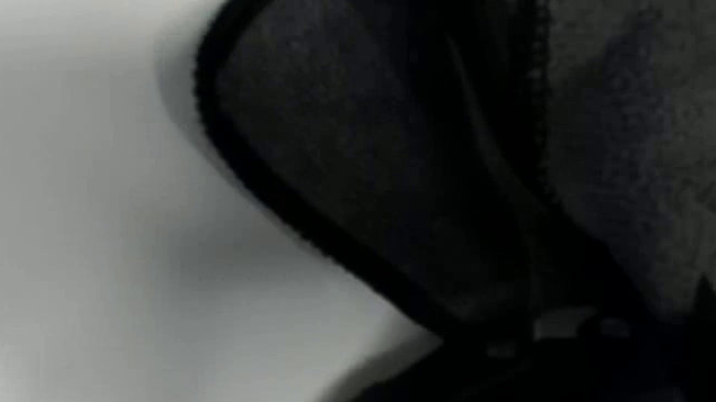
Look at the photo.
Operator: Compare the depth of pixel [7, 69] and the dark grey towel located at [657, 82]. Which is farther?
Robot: pixel [7, 69]
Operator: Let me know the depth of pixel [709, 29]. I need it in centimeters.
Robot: 13.9 cm
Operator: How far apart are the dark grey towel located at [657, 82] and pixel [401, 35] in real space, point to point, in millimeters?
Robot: 53 mm
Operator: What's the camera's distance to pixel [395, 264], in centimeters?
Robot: 16.4 cm
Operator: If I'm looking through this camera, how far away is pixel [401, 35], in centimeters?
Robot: 16.2 cm
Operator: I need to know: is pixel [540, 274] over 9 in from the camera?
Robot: no
